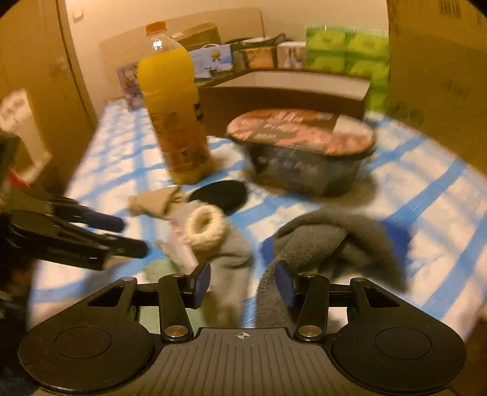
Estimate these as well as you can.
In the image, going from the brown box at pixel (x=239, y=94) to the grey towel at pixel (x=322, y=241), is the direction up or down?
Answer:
down
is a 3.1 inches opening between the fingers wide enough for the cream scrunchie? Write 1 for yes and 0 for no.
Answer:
1
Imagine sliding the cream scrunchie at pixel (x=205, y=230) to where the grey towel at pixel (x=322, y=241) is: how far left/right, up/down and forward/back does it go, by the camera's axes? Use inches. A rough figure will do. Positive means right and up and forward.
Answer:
(+4, +0, -2)
